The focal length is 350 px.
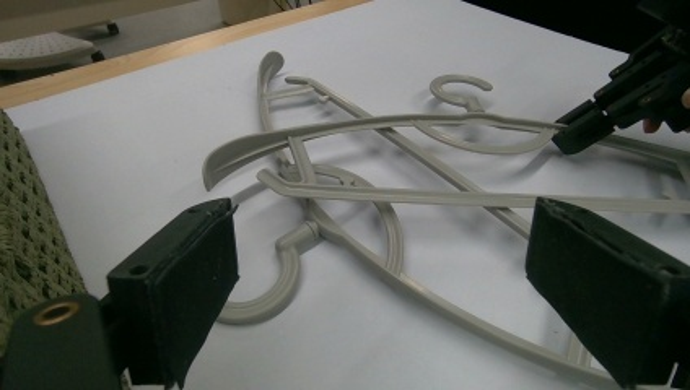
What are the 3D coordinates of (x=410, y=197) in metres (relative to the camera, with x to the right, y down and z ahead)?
(0.044, 0.001, 0.237)

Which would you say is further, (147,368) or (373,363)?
(373,363)

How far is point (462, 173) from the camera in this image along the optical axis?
0.29 m

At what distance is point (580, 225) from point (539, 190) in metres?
0.23

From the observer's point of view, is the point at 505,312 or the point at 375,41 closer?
the point at 505,312

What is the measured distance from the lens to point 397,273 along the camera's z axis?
0.693ft

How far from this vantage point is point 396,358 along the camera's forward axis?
0.18 meters

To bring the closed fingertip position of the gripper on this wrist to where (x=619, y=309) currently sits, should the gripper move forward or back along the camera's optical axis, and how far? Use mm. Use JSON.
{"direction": "back", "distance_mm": 47}

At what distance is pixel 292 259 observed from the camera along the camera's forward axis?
0.22m

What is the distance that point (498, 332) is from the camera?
0.19m

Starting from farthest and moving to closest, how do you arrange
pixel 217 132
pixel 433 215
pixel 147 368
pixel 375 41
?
pixel 375 41, pixel 217 132, pixel 433 215, pixel 147 368

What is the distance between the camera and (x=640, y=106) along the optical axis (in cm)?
24.8

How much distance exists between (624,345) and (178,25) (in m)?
2.27

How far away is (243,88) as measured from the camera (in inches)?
14.40

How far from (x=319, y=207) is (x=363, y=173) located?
2.14 inches

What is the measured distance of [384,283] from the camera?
21.5cm

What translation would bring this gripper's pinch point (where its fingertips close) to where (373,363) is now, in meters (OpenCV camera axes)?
(0.005, 0.080, 0.069)

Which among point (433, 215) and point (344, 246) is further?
point (433, 215)

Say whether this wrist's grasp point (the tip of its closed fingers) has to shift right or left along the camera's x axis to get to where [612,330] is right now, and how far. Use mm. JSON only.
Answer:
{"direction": "right", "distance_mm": 42}

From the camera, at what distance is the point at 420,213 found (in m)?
0.26

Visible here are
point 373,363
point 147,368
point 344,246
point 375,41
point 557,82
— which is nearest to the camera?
point 147,368

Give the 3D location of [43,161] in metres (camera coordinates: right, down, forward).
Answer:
(-0.241, -0.027, 0.279)

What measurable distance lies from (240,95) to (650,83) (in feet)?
1.12

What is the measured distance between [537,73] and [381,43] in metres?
0.19

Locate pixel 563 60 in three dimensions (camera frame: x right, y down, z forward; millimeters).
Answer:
(275, -169, 441)

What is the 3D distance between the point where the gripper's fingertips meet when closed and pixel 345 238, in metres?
0.12

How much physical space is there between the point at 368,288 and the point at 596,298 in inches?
5.90
